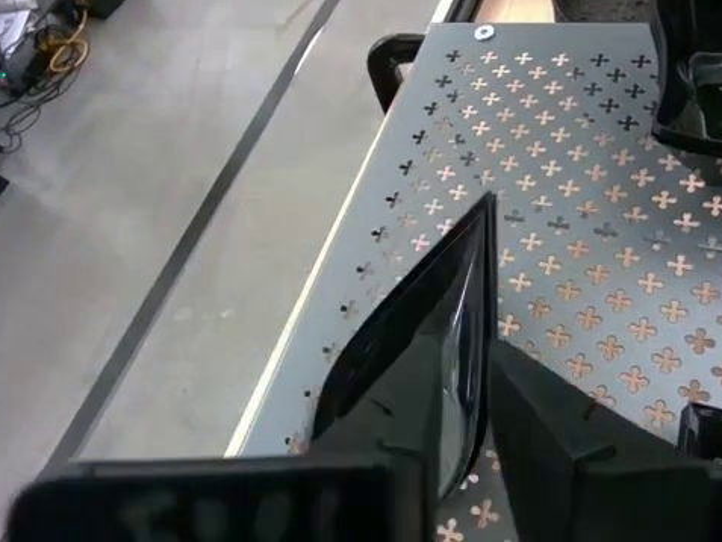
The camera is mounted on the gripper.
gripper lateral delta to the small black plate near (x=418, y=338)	1.1 cm left
